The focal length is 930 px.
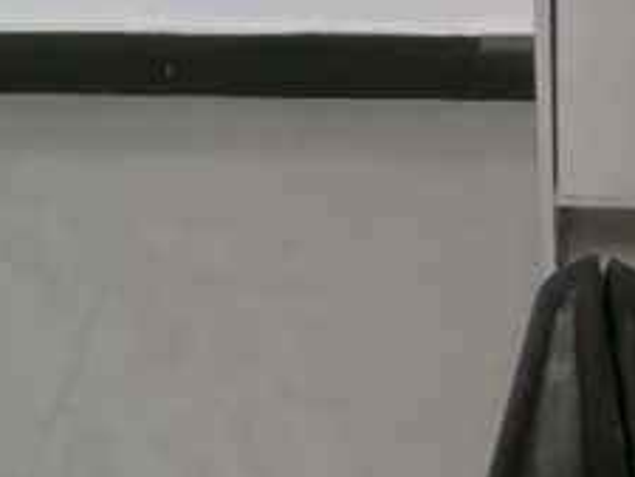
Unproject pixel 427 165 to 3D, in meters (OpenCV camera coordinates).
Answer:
(0.094, -0.062, 0.792)

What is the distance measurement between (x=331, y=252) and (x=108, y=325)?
177 mm

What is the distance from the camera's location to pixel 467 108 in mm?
825

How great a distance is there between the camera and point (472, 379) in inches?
25.67

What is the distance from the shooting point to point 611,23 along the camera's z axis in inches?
18.34

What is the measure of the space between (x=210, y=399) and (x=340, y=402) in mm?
94

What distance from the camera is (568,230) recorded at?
66.8 cm

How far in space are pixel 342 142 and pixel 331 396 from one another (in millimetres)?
252

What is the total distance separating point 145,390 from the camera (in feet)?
2.312

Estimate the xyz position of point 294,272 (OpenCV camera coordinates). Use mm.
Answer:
(-16, 27, 746)

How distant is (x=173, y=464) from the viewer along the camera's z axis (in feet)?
2.166

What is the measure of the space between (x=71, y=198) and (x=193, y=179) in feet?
0.332

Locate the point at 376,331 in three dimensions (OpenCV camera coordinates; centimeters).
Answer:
(4.5, 6.9, 69.6)

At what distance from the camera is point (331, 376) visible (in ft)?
2.226

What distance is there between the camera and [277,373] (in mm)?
690

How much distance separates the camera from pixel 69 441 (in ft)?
2.265

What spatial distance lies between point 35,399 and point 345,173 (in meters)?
0.296

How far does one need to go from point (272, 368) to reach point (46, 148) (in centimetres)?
32.3
